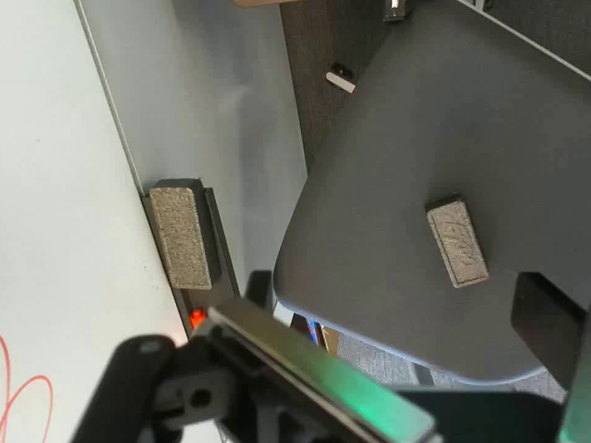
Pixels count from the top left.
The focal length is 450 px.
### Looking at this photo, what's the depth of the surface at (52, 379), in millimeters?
It's about 365 millimeters away.

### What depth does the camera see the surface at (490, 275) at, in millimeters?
I'd estimate 622 millimeters.

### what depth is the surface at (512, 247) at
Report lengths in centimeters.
Roughly 59.9 centimeters from the viewpoint.

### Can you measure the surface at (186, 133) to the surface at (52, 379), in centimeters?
They're about 37.9 centimeters apart.

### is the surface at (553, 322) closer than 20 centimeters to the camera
Yes

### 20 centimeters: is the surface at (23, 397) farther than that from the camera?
Yes

